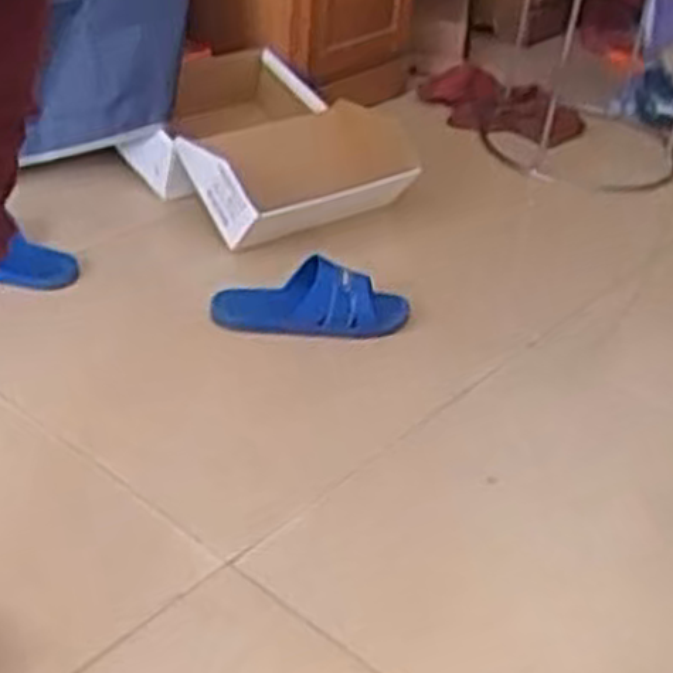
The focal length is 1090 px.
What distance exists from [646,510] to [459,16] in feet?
3.945

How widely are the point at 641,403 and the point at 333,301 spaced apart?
3.662 ft

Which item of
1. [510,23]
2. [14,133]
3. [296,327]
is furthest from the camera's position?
[510,23]

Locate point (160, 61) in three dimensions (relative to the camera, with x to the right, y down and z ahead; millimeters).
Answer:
(-298, -466, 1833)

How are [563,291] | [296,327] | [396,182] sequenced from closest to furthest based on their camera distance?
[296,327]
[396,182]
[563,291]

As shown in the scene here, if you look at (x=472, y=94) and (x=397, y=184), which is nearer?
(x=397, y=184)

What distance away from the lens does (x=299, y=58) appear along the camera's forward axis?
6.690 feet

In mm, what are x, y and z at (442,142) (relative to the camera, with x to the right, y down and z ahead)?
(226, -413, 2322)

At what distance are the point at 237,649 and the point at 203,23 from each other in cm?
135.6

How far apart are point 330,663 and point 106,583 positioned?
238 millimetres

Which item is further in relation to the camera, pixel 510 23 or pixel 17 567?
pixel 510 23

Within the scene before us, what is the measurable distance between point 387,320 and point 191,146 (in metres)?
0.447

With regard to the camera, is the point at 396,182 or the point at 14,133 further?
the point at 396,182

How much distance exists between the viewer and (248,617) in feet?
3.680

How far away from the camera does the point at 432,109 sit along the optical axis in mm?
2376

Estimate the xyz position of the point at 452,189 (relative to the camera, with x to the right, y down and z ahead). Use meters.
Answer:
(0.239, -0.304, 2.254)

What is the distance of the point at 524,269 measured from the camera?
2.182 meters

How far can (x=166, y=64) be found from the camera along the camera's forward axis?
1.839 meters

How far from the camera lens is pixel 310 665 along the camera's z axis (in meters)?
1.079

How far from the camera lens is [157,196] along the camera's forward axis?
1.845 metres

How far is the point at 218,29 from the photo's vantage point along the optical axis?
2.074m

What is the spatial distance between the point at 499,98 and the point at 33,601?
164.0cm

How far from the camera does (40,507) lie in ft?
3.685
